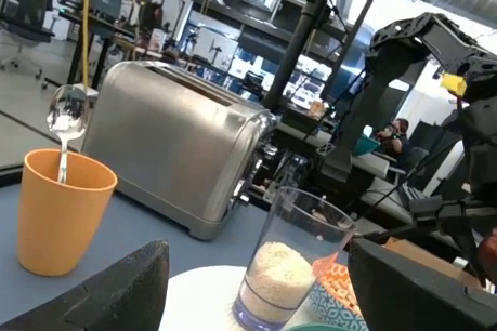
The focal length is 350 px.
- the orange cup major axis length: 5 in
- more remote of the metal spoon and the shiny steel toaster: the shiny steel toaster
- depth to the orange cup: 12 in
